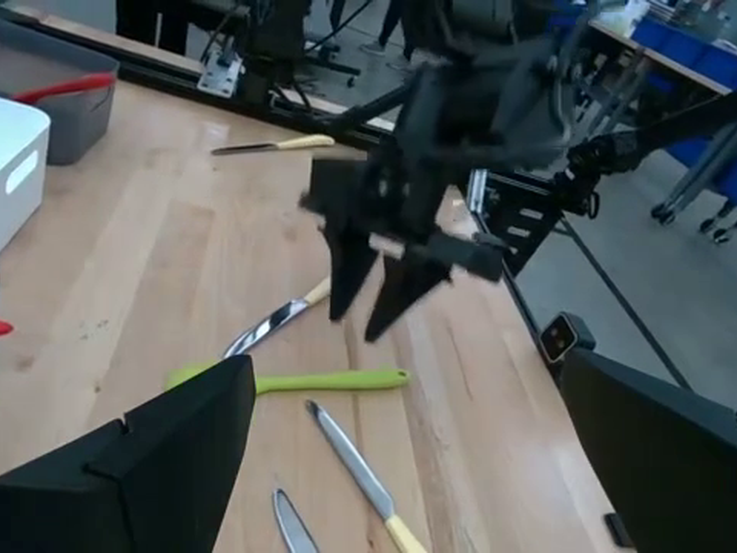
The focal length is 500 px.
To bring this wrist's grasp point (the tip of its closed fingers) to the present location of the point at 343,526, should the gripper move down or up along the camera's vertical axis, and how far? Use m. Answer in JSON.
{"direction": "down", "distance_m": 0.140}

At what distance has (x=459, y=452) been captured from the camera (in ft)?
1.302

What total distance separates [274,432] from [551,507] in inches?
8.82

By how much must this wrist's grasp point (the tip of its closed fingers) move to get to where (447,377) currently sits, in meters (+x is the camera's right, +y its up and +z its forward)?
(0.065, -0.073, 0.350)

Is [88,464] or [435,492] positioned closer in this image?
[88,464]

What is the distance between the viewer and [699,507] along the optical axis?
70 millimetres

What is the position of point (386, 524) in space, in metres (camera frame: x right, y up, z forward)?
(0.012, -0.165, 0.327)

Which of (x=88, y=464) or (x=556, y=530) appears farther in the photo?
(x=556, y=530)

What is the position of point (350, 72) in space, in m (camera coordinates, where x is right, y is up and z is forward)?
(-0.130, 1.474, 3.609)

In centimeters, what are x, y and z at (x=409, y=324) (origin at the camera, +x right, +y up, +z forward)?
(4.0, -4.8, 49.9)

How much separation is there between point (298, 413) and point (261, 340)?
0.077 metres

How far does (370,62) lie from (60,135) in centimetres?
378.7

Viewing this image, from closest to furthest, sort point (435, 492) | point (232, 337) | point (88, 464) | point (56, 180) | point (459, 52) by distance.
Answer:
1. point (88, 464)
2. point (459, 52)
3. point (435, 492)
4. point (232, 337)
5. point (56, 180)

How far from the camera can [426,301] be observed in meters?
0.539

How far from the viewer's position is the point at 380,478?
0.354 m

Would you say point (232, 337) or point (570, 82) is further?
point (232, 337)

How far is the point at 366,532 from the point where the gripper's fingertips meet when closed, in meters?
0.255

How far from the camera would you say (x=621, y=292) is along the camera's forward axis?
8.475 ft

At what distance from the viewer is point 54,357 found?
33.6cm

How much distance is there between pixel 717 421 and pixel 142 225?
0.492 metres

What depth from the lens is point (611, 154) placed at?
857mm

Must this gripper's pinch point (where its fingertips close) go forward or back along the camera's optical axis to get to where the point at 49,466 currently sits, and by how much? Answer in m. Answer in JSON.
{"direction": "back", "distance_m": 0.049}

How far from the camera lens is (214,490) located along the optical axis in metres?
0.085

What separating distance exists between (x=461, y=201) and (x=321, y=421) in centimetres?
50.1

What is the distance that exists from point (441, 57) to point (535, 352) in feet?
1.090

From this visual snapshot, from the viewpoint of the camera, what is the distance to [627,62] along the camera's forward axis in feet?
13.073

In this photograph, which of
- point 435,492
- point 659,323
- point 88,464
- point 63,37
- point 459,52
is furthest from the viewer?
point 659,323
